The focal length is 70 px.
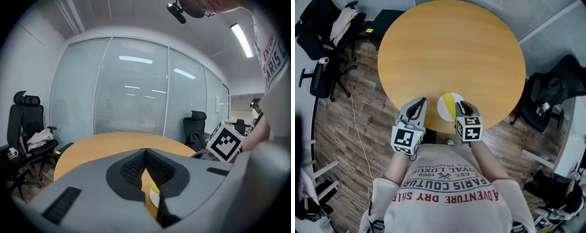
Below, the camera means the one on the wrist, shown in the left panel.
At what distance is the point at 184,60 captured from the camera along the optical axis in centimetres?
107.6

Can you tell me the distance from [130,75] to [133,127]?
2.510ft

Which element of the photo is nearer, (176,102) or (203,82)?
(176,102)

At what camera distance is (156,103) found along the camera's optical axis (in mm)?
1017

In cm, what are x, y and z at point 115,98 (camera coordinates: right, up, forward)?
(-41.9, 23.9, 89.8)

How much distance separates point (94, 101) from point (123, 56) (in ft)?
2.699

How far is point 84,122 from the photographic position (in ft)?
2.704

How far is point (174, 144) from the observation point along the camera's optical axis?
2.134 ft

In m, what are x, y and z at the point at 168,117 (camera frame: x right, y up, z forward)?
(0.381, -0.033, 1.070)

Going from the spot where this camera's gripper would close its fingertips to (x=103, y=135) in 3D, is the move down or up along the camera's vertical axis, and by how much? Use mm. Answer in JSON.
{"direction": "down", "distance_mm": 175}

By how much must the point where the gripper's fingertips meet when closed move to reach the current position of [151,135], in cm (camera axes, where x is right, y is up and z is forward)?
(6.9, -21.1, 76.3)

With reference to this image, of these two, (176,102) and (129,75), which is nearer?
(129,75)

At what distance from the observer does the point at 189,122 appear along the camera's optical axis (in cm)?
106.2

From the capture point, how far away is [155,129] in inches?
41.15

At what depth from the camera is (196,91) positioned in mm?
1169

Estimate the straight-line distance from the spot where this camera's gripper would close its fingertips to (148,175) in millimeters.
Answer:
282

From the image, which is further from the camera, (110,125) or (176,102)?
(176,102)

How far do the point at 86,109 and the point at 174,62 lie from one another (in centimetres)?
168.5

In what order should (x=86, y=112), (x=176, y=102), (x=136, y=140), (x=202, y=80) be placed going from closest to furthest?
(x=136, y=140) < (x=86, y=112) < (x=176, y=102) < (x=202, y=80)

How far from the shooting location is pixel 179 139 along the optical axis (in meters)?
1.147

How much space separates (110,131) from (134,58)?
3.865ft

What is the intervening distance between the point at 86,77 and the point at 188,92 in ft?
5.776

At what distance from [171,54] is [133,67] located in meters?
0.827

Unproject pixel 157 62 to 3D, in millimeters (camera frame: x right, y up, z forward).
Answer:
(197, 877, 971)

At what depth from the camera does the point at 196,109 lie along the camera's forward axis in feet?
3.929

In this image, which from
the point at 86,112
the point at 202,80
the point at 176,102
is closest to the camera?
the point at 86,112

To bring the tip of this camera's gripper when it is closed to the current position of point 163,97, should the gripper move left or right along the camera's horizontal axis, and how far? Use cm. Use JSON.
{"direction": "right", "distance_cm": 28.4}
